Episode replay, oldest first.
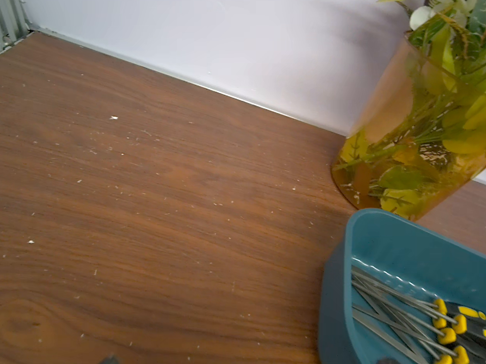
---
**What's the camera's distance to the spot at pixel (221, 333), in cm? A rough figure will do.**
20cm.

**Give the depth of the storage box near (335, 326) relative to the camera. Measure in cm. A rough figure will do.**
17cm.

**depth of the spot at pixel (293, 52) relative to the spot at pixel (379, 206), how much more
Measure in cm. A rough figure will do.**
9cm.

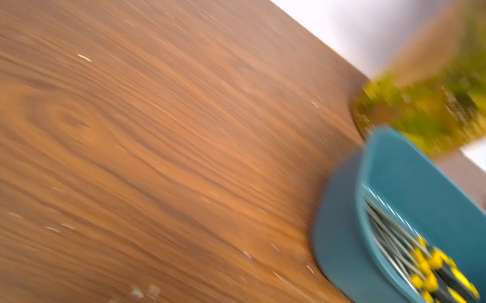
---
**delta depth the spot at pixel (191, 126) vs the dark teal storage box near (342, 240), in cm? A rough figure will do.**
4cm.

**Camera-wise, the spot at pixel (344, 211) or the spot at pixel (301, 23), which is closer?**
The spot at pixel (344, 211).

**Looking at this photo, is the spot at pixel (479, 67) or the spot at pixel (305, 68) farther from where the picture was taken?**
The spot at pixel (305, 68).

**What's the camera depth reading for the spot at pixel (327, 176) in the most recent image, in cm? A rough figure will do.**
29cm.

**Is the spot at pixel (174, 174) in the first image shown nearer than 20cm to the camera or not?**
No.

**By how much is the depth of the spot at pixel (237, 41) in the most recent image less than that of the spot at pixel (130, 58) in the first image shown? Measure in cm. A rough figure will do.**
12cm.

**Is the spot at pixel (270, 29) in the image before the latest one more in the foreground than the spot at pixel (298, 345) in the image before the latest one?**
No.

